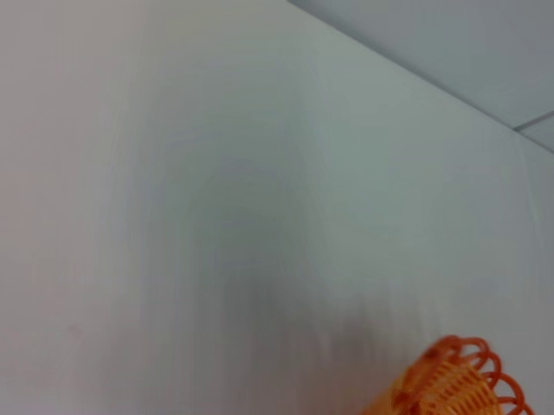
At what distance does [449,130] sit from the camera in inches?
16.95

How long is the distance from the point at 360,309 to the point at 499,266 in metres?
0.171

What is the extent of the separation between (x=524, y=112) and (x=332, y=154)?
0.839 ft

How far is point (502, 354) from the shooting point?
1.221 ft

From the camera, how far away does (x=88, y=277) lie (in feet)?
0.673

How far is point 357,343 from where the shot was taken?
0.286 m

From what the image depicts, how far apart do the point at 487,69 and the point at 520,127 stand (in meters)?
0.113

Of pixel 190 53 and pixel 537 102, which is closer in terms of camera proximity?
pixel 190 53

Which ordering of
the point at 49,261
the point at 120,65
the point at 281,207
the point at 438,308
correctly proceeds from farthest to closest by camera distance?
the point at 438,308 > the point at 281,207 > the point at 120,65 > the point at 49,261

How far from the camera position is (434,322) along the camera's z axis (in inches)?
13.17

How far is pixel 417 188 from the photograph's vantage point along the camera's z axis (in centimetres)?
37.4

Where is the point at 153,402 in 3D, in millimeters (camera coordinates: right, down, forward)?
(-45, 74, 205)

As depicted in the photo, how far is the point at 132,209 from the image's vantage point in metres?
0.226

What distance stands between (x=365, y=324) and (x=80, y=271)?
0.160 m

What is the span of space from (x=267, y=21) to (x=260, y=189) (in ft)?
0.385

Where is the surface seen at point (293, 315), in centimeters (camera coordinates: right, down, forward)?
(1.1, 5.3, 26.4)

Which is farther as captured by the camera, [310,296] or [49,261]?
[310,296]

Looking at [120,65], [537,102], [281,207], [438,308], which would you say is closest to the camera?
[120,65]

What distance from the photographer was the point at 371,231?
325 millimetres

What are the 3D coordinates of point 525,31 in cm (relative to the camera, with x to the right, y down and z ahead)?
(18.2, -12.8, 38.2)

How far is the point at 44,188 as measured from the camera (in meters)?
0.206

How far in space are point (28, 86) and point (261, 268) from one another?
0.131m

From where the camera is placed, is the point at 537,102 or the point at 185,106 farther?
the point at 537,102
